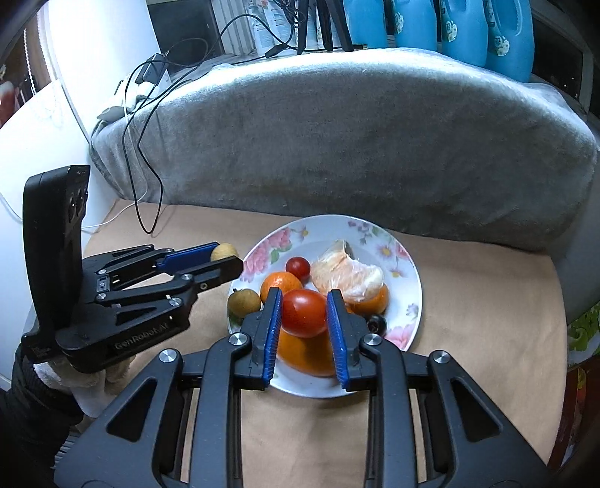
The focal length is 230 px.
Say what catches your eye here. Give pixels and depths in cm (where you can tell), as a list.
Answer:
- small mandarin (281, 283)
- plate (408, 285): 18.1 cm
- dark berry (376, 323): 16.5 cm
- grey blanket-covered cushion (356, 142): 19.0 cm
- tan tabletop (468, 319): 17.0 cm
- black cable (162, 188)

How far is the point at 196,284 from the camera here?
135 millimetres

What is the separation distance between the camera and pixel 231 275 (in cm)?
16.6

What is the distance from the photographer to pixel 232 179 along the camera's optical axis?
28.2 cm

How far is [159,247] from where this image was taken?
31.3cm

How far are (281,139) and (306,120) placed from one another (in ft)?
0.114

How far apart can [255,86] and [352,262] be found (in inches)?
6.83

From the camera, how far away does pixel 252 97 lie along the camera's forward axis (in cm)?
18.3

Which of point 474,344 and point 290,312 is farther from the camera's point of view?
point 474,344

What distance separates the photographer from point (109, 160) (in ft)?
1.087

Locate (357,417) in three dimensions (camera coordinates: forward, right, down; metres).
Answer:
(0.142, 0.046, 0.147)

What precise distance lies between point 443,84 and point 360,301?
0.171 m

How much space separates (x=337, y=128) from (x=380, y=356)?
0.586ft

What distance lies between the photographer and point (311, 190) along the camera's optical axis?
256 mm

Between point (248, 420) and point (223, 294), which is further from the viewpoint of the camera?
point (223, 294)

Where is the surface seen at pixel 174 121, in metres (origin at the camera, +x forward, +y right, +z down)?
(0.227, -0.157, -0.142)

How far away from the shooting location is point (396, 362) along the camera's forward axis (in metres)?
0.064
